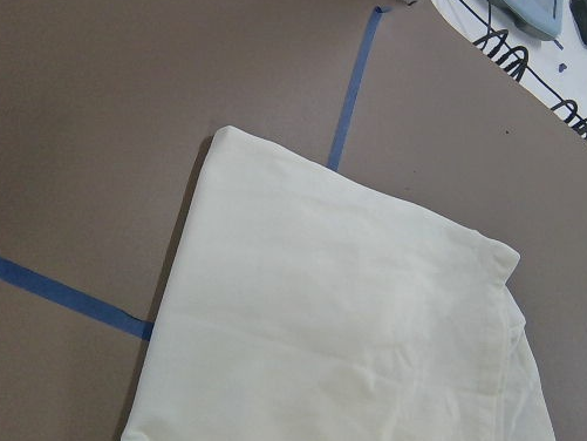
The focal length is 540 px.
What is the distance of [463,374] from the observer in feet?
1.359

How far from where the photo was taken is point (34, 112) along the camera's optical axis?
304 mm

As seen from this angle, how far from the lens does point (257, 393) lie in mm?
324

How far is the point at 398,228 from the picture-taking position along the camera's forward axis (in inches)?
16.97

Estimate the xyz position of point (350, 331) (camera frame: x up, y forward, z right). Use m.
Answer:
(-0.076, 0.374, 0.039)

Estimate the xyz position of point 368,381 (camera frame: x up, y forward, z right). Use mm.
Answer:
(-109, 369, 51)

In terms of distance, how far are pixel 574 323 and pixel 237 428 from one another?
377 mm

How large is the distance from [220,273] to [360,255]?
0.115 meters

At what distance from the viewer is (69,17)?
33.1 cm

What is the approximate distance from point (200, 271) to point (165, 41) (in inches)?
6.19

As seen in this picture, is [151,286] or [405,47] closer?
[151,286]

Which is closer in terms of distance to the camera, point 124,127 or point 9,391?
point 9,391

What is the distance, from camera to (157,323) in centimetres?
30.4

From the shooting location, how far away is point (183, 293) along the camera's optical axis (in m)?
0.316

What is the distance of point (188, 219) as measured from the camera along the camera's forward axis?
33.2 cm

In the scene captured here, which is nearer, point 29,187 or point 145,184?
point 29,187

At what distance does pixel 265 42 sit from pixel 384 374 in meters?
0.258

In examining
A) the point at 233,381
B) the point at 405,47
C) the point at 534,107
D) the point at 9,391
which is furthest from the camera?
the point at 534,107

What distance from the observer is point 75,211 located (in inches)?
11.79

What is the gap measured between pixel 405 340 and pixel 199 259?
0.549ft

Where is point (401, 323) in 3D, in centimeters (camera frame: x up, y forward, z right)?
(-7.5, 40.1, 7.9)

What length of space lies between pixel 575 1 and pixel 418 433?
930 millimetres

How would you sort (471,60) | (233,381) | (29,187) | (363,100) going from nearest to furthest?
(29,187), (233,381), (363,100), (471,60)
